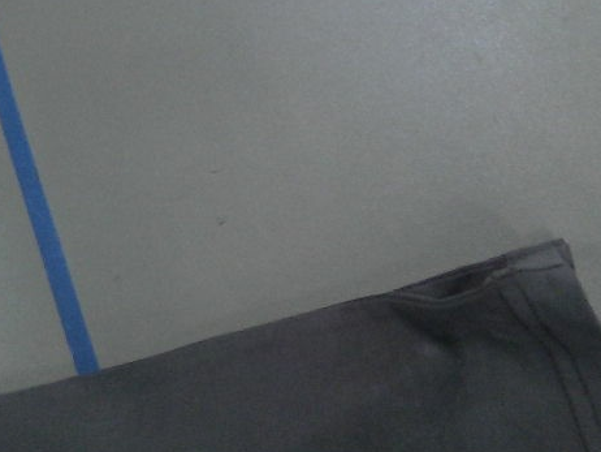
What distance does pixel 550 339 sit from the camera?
0.660ft

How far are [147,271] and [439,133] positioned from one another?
12.7 cm

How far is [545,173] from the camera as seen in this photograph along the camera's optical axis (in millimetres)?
214

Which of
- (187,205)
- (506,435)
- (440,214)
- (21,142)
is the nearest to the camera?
(506,435)

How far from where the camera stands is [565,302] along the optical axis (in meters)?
0.201

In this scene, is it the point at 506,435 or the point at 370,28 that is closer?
the point at 506,435

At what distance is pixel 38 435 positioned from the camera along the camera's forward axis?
243 mm

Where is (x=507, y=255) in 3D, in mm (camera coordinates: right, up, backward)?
(73, -11, -212)

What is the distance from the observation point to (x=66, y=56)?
0.868 ft

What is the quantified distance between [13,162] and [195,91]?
88mm

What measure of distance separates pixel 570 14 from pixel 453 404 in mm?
147

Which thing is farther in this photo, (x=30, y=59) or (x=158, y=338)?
(x=30, y=59)

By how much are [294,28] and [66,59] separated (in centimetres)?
10.3

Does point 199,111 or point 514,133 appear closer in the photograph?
point 514,133

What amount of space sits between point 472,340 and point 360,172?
0.073 m

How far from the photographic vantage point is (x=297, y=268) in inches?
9.05

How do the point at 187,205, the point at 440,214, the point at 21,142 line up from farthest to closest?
the point at 21,142
the point at 187,205
the point at 440,214

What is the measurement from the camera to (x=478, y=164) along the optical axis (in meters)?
0.220

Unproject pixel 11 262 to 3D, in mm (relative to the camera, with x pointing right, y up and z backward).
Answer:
(-124, -16, -258)

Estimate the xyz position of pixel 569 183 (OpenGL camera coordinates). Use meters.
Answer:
(0.095, 0.015, -0.212)

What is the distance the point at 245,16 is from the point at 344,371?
0.486 ft

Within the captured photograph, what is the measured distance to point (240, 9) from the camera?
24.9 centimetres

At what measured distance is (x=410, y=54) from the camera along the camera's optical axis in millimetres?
231
